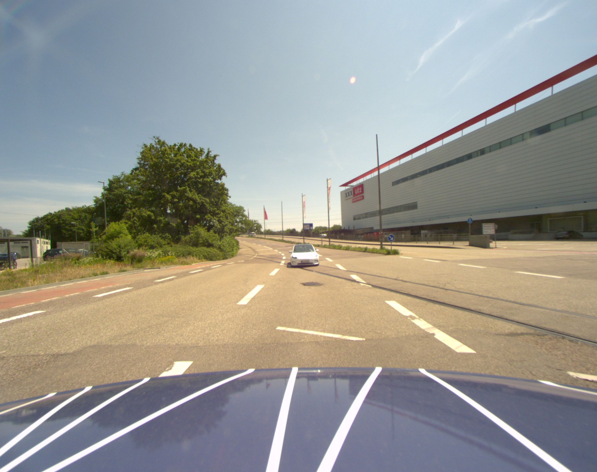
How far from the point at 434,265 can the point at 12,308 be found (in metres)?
16.6

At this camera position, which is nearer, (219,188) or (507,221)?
(219,188)

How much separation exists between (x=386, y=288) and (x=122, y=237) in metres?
24.6

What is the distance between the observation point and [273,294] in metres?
8.07

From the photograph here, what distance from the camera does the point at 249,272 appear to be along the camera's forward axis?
14.4 metres

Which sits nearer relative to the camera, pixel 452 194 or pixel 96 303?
pixel 96 303

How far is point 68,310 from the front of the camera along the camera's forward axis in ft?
21.1

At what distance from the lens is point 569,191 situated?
46461mm

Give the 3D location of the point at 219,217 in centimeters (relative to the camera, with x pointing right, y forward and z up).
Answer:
(-966, 2981, 214)

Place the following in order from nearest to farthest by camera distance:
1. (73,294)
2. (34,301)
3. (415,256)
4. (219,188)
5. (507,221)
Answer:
(34,301) < (73,294) < (415,256) < (219,188) < (507,221)

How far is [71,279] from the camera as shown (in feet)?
38.3

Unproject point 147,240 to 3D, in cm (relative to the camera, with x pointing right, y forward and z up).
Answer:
(-1404, 2272, -41)

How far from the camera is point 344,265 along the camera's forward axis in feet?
51.4

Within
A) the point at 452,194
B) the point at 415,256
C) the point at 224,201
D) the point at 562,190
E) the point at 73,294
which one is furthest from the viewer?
the point at 452,194

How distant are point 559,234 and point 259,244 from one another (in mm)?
55682

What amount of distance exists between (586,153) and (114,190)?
8302 centimetres

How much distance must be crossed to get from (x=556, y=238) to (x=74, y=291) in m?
59.6

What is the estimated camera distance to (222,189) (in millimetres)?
30963

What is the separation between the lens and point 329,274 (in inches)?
474

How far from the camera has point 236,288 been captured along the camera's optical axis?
9.31 m

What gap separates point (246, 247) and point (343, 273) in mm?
43757

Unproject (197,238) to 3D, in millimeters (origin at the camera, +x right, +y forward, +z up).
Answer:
(-10318, 24803, -334)

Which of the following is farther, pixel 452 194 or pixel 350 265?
pixel 452 194
